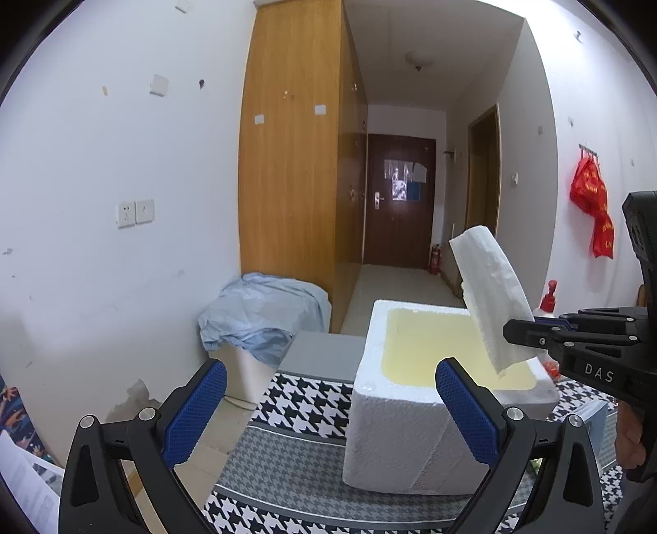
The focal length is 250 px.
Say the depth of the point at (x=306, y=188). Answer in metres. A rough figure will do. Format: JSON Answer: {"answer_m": 1.3}
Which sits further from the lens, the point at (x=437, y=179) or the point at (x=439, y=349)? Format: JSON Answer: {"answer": "point at (x=437, y=179)"}
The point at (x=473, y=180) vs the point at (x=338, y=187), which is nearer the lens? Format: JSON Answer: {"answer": "point at (x=338, y=187)"}
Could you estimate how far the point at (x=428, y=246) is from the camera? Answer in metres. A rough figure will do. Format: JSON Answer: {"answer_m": 3.7}
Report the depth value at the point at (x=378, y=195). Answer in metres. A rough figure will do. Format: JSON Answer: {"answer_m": 3.6}
